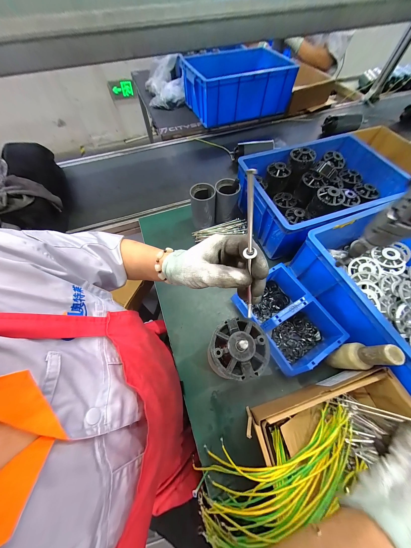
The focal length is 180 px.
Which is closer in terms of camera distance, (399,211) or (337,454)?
(399,211)

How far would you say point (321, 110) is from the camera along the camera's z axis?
1025 millimetres

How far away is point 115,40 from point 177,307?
613 millimetres

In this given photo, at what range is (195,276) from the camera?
20.3 cm

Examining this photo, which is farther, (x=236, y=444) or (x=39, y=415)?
(x=236, y=444)

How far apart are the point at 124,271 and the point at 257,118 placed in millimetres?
1149

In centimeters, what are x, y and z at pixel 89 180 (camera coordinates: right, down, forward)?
(-52.8, -42.4, 79.6)

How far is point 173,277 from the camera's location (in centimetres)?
24.7

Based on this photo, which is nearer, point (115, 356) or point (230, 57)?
point (115, 356)

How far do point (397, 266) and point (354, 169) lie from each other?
1.112ft

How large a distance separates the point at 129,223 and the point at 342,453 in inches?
30.98

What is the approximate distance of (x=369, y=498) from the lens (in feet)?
0.642

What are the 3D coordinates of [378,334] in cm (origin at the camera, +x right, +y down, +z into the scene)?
(32.4, 11.4, 32.8)

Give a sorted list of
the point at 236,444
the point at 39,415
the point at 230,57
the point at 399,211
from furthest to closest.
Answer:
the point at 230,57
the point at 236,444
the point at 399,211
the point at 39,415

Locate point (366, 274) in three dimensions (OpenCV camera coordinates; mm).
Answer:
(400, 0, 436)

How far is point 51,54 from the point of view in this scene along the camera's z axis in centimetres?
38.4

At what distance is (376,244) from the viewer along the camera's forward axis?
0.224 meters

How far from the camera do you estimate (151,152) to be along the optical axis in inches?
35.17

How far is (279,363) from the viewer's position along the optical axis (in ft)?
1.256

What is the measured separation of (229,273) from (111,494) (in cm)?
23.2

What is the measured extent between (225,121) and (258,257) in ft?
3.630

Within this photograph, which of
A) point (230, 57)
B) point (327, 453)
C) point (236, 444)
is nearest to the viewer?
point (327, 453)

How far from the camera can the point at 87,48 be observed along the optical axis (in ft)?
1.192
